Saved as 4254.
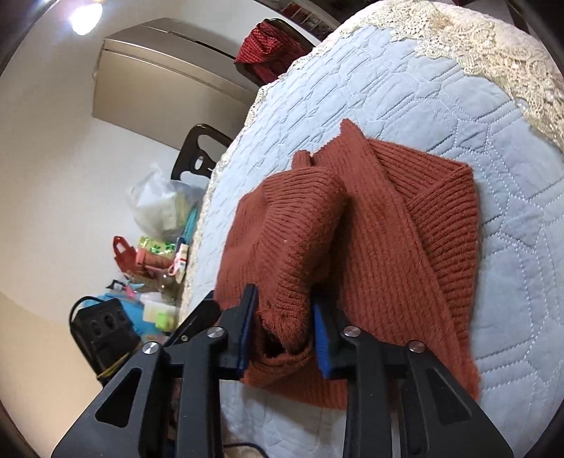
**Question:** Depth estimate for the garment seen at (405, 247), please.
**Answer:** About 9.1cm

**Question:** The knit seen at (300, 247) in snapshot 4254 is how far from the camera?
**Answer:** About 10.7cm

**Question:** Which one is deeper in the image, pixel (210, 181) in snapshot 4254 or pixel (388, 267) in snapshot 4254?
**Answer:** Pixel (210, 181) in snapshot 4254

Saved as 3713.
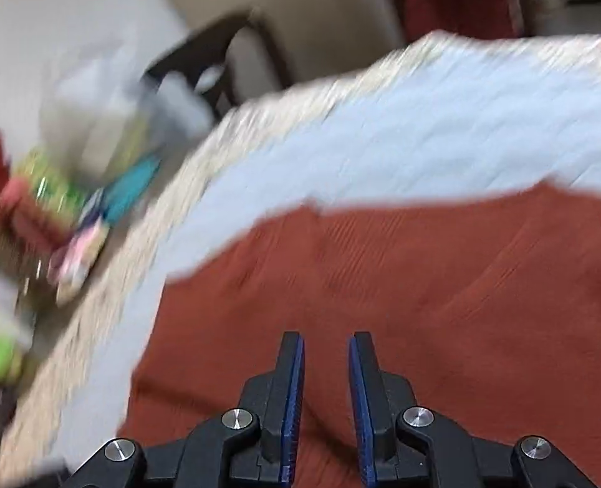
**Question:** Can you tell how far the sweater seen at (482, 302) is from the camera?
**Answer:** About 18.1cm

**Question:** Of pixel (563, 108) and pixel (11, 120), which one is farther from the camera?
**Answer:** Pixel (11, 120)

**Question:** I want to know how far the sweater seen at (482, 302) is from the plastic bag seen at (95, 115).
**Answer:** About 84.4cm

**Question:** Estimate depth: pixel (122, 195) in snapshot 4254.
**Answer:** About 95.2cm

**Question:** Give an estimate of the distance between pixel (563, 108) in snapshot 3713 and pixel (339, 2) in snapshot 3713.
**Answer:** About 84.4cm

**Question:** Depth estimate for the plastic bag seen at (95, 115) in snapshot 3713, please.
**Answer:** About 73.6cm

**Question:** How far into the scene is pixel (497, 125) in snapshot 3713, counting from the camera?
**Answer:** About 28.0cm

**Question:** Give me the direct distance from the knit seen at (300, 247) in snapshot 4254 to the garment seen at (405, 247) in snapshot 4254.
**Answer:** About 5.3cm

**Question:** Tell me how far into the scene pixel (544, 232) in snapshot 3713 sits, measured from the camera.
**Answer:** About 18.5cm

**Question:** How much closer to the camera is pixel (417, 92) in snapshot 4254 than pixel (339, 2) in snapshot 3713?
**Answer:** 77.1cm

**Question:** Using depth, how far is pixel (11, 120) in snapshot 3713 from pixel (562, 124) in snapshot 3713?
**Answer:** About 106.3cm

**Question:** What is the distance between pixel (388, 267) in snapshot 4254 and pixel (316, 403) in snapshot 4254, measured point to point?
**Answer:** About 9.1cm

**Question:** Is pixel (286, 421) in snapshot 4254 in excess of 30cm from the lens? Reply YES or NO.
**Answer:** NO

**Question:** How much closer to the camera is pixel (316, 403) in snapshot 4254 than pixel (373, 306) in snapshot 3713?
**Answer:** 11.7cm

